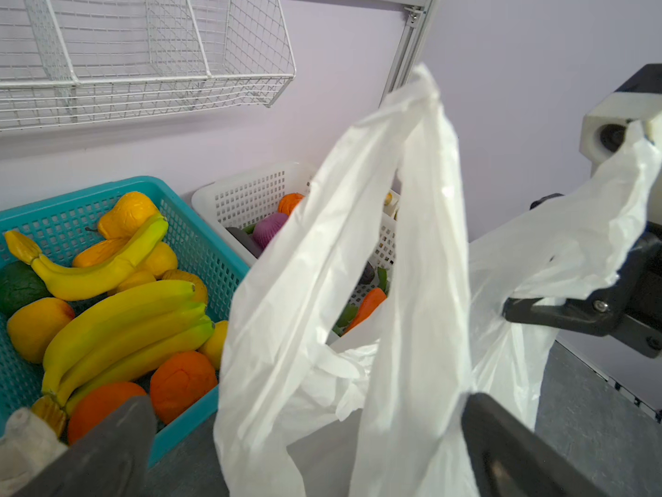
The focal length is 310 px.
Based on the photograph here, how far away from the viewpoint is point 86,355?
31.2cm

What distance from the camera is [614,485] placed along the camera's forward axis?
0.459m

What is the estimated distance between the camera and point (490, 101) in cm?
64.6

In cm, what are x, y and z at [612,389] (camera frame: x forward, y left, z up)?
(57.8, -46.3, -21.7)

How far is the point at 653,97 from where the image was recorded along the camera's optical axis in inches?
6.53

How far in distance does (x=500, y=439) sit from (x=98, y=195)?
520 mm

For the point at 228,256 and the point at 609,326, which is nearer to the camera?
the point at 609,326

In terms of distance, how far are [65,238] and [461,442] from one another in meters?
0.522

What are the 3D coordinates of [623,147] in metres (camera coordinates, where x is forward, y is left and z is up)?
(0.144, -0.124, 0.041)

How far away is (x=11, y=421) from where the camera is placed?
9.00 inches

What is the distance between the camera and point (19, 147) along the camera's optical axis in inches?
13.47

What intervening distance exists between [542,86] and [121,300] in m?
0.730

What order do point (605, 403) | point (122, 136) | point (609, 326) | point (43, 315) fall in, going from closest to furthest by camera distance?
point (609, 326)
point (43, 315)
point (122, 136)
point (605, 403)

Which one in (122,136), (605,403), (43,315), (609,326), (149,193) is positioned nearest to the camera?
(609,326)

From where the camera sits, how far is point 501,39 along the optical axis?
603mm

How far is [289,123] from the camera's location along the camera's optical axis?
61.6 centimetres

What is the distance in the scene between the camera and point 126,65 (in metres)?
0.363

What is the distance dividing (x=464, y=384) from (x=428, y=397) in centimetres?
1.1

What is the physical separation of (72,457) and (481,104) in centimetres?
76.1

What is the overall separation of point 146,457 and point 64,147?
0.447 meters

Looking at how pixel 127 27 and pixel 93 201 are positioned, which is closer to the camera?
pixel 127 27

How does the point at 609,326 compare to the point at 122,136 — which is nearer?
the point at 609,326

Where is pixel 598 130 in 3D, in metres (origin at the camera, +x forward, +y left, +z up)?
(0.189, -0.149, 0.062)
